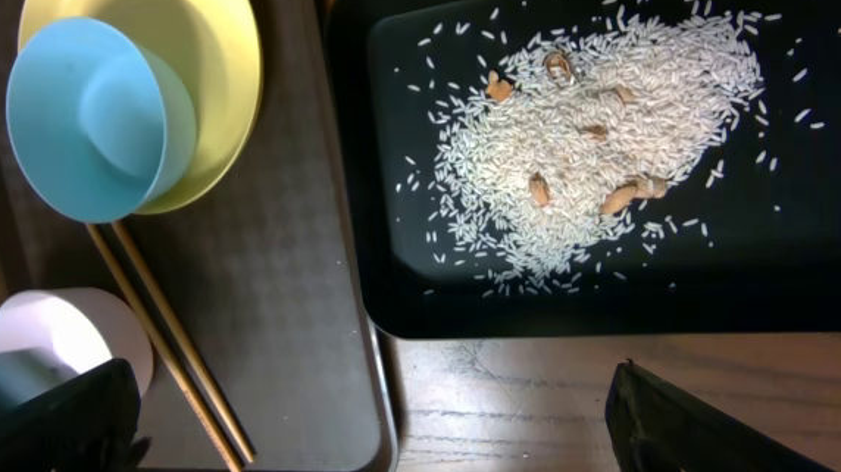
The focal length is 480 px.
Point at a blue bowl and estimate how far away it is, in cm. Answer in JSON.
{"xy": [97, 103], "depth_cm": 32.9}
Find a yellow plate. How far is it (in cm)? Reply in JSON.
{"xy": [180, 9], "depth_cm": 30.2}
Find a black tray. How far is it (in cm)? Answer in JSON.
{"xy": [768, 272], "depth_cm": 23.9}
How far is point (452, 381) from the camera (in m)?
0.30
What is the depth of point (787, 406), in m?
0.25
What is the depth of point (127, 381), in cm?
9.0
